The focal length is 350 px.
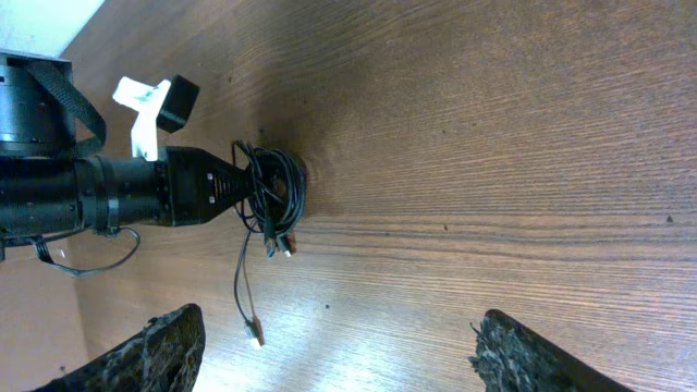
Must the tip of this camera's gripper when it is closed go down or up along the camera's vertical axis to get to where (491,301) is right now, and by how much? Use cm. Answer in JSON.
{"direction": "down", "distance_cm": 4.0}

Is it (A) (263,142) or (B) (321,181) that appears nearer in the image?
(B) (321,181)

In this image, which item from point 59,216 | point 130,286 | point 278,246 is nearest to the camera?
point 59,216

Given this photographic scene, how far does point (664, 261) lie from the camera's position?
7.46 inches

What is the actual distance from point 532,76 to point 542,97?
0.01 m

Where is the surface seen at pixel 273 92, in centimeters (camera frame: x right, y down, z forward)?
(-7.3, -10.5, 35.9)

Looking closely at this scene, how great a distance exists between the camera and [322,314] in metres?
0.35

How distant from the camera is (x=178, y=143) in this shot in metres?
0.49

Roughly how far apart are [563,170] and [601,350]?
11.1 centimetres

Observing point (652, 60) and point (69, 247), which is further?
point (69, 247)

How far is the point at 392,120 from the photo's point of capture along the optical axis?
11.04 inches

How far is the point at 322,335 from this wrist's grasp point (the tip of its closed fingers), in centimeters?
28.3

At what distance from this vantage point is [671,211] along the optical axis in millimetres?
186

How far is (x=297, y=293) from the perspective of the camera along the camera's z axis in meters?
0.37

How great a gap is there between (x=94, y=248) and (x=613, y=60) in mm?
903

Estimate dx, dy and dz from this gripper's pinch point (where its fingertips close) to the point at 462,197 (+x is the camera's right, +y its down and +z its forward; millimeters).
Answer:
(84, -33, 159)

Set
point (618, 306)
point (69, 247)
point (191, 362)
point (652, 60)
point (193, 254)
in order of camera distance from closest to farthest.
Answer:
point (191, 362), point (652, 60), point (618, 306), point (193, 254), point (69, 247)

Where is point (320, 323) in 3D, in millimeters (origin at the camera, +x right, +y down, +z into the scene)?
(-25, 130, 356)

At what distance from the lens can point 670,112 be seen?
182mm

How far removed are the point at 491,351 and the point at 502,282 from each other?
17.3 cm

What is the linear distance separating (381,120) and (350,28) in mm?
83

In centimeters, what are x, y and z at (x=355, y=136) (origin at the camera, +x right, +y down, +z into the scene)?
(0.9, -5.0, 30.4)

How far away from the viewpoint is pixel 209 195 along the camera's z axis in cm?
31.4

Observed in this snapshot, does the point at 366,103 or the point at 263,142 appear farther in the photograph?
the point at 263,142

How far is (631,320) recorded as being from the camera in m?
0.20

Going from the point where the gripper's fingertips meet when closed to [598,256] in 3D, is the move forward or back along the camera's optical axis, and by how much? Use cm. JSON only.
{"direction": "forward", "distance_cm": 11.2}
